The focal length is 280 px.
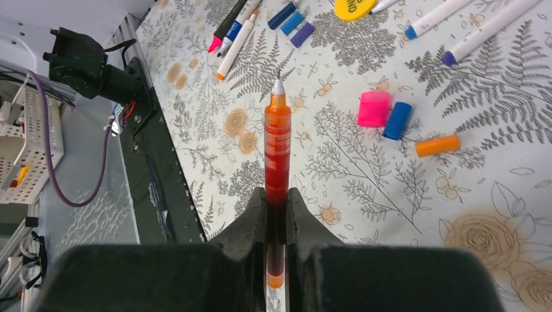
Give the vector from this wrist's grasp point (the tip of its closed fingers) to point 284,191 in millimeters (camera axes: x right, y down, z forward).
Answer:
(3, -5, -31)

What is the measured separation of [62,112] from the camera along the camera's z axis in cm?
84.2

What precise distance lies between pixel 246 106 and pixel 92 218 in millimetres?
406

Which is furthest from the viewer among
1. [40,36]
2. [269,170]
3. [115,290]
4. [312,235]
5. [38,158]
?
[38,158]

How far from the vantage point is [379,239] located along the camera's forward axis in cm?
23.7

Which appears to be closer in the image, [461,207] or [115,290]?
[115,290]

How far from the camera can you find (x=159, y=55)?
561 millimetres

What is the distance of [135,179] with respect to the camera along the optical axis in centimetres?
48.5

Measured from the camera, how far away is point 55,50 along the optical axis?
430 mm

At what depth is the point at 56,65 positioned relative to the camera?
431mm

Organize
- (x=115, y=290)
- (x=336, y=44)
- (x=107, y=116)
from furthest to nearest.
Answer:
1. (x=107, y=116)
2. (x=336, y=44)
3. (x=115, y=290)

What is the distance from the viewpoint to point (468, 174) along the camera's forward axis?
0.695ft

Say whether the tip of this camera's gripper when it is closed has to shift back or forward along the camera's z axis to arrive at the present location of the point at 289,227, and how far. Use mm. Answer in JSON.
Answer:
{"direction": "back", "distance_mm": 58}

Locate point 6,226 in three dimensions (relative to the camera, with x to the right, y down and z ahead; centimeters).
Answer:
(-183.3, 45.3, 187.6)

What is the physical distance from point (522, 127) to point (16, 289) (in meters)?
0.981

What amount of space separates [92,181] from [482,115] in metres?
0.670

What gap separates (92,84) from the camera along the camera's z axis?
1.558 feet

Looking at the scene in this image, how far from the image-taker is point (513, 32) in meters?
0.218

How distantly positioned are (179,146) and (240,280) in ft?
1.384

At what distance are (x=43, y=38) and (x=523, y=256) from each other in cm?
63.1

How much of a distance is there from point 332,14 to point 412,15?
93 millimetres

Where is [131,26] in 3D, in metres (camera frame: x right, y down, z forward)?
(-0.363, -0.328, 0.689)

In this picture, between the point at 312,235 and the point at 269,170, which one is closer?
the point at 312,235

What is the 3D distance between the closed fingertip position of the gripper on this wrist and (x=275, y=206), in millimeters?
35

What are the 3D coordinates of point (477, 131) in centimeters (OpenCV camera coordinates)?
(15.4, -2.1, 21.6)

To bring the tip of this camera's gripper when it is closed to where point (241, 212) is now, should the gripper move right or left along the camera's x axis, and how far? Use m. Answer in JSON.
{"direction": "left", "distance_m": 0.043}

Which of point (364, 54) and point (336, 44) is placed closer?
point (364, 54)
